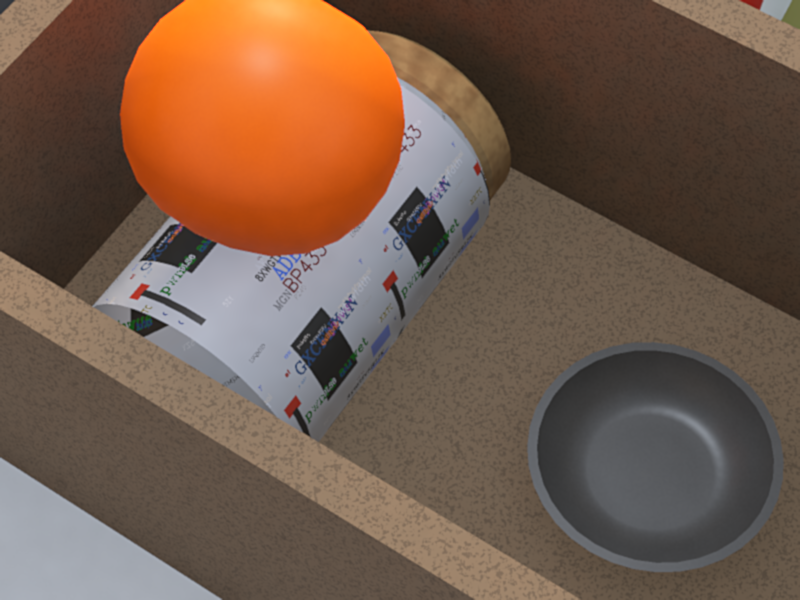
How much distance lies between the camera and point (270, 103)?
0.478 metres

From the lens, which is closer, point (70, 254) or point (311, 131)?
point (311, 131)

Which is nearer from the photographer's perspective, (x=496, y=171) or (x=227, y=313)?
(x=227, y=313)

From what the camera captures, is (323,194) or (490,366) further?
(490,366)

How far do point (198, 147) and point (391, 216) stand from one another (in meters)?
0.093

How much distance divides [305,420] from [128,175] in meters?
0.130

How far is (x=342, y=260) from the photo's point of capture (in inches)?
21.58

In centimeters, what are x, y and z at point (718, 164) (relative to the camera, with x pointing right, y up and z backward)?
(10.0, 4.3, -58.2)

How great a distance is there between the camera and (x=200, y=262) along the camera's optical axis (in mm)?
540

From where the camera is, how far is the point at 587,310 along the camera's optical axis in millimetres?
623

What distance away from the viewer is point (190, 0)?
1.649 ft

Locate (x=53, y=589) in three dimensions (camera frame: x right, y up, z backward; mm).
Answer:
(-107, -90, -574)

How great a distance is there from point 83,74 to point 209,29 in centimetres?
9.4

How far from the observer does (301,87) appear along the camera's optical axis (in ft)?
1.576

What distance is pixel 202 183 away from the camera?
486mm

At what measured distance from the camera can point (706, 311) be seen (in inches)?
24.51

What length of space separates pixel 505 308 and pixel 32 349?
0.185m

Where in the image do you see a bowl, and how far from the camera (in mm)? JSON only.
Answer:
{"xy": [655, 457], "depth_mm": 590}
